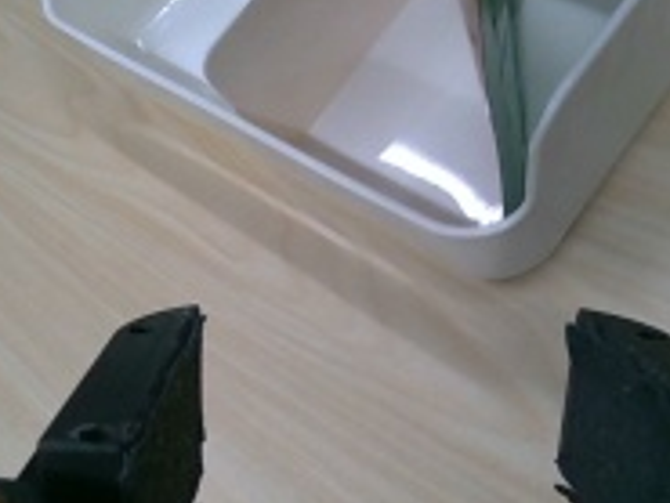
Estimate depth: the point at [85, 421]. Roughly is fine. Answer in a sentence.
The picture puts the point at [85, 421] at a depth of 3 in.
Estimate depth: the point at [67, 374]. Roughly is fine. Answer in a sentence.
The picture puts the point at [67, 374] at a depth of 12 in.
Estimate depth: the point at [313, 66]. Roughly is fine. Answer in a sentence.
The picture puts the point at [313, 66] at a depth of 11 in.
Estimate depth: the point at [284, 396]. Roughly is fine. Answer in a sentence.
The picture puts the point at [284, 396] at a depth of 10 in.
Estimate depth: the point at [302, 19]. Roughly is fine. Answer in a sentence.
The picture puts the point at [302, 19] at a depth of 11 in.
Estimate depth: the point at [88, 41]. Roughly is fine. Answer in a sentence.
The picture puts the point at [88, 41] at a depth of 11 in.
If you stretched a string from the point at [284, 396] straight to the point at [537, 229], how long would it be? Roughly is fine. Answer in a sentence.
The distance from the point at [284, 396] to the point at [537, 229] is 4 in.
